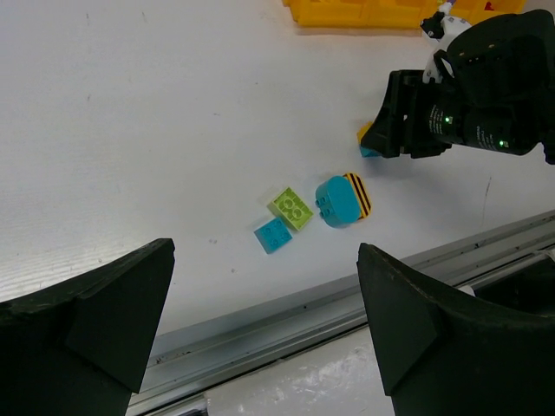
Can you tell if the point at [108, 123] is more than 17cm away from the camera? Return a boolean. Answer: true
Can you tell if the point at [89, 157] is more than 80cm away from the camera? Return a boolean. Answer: false
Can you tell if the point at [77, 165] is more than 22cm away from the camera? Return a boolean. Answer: true
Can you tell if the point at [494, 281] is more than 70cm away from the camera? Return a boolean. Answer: false
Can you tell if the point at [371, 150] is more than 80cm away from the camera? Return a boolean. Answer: false
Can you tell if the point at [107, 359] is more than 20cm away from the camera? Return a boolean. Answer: false
